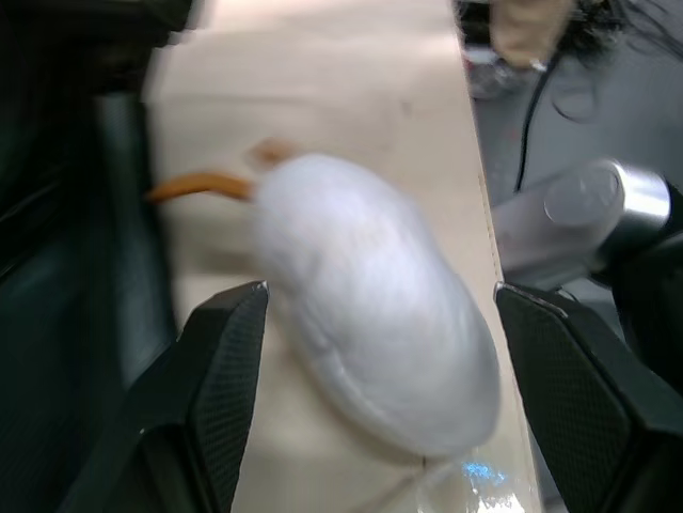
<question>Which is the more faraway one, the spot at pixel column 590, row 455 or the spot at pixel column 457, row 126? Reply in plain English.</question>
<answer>Between the spot at pixel column 457, row 126 and the spot at pixel column 590, row 455, the one that lies farther from the camera is the spot at pixel column 457, row 126.</answer>
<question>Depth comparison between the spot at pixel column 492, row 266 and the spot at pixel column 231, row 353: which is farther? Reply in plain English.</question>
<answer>Of the spot at pixel column 492, row 266 and the spot at pixel column 231, row 353, the one farther from the camera is the spot at pixel column 492, row 266.</answer>
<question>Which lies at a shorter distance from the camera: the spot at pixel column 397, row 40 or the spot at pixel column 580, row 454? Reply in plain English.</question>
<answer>Of the spot at pixel column 397, row 40 and the spot at pixel column 580, row 454, the lower depth value goes to the spot at pixel column 580, row 454.</answer>
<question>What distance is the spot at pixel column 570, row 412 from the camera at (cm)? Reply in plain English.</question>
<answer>The distance between the lens and the spot at pixel column 570, row 412 is 6.9 centimeters.</answer>
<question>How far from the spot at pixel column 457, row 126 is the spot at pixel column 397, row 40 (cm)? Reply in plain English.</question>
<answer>The spot at pixel column 397, row 40 and the spot at pixel column 457, row 126 sit about 7.9 centimeters from each other.</answer>
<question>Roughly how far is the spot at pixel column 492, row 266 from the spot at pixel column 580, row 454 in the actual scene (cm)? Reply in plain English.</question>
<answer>Between the spot at pixel column 492, row 266 and the spot at pixel column 580, row 454, the distance is 7.1 centimeters.</answer>
